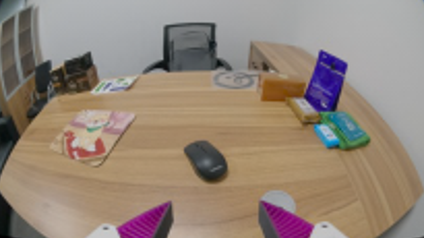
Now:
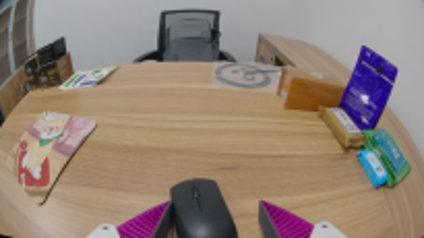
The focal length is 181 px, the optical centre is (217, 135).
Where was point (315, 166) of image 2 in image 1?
[278, 133]
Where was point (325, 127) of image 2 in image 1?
[290, 111]
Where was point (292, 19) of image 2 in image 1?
[281, 25]
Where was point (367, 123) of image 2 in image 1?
[325, 106]
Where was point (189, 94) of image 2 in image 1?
[196, 94]
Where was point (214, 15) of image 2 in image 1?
[210, 27]
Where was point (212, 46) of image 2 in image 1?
[210, 55]
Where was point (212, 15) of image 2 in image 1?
[209, 27]
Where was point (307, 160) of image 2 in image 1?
[272, 129]
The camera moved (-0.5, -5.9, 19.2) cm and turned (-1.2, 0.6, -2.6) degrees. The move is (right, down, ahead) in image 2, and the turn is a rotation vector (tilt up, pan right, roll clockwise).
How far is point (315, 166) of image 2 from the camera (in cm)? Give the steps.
Match in image 1: (278, 133)
Lens distortion: too large to triangulate
Depth by eye: about 25.9 cm
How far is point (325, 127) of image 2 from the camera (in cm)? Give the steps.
Match in image 1: (290, 111)
Lens distortion: too large to triangulate
Depth by eye: about 33.8 cm
